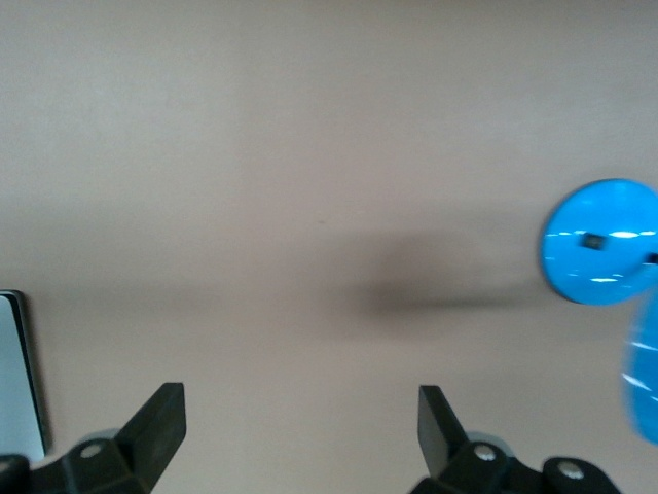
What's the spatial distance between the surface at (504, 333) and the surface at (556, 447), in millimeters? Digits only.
177
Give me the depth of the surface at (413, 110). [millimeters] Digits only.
398
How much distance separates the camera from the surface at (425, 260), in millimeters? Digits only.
435
